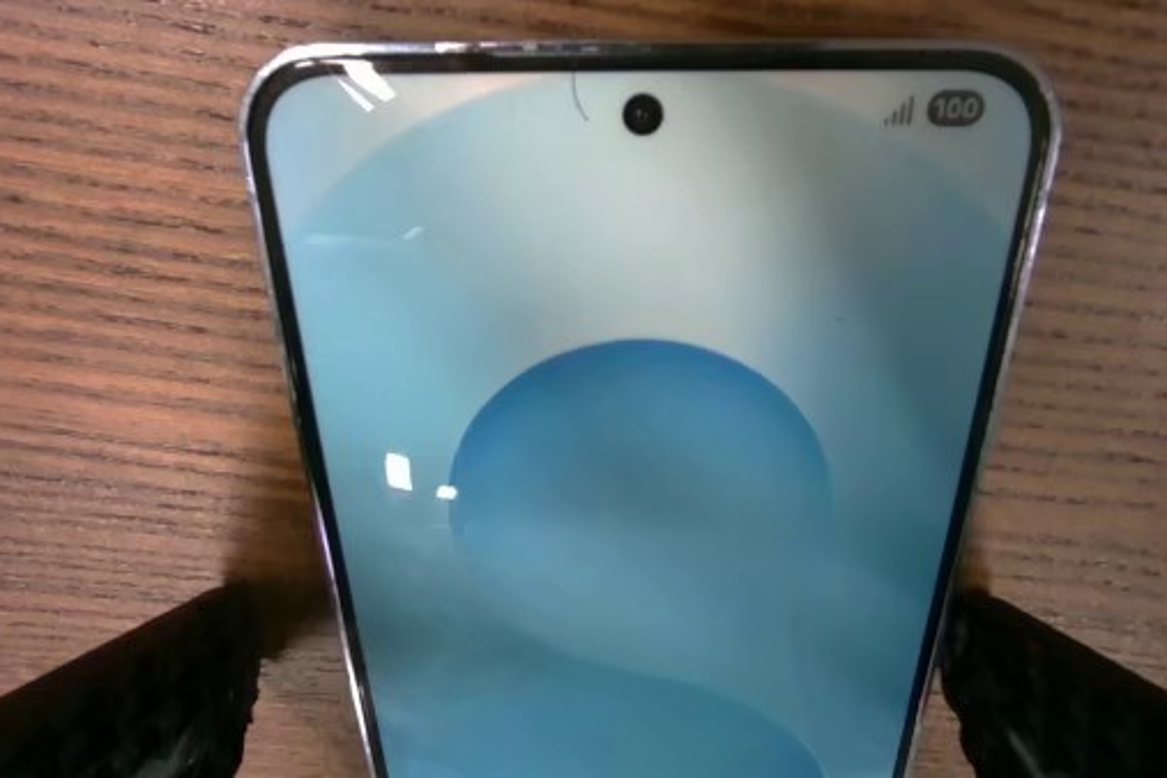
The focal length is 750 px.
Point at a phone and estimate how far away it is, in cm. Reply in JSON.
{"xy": [647, 258], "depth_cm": 6.8}
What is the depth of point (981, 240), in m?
0.068
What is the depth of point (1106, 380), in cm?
8.3
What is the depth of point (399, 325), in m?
0.071
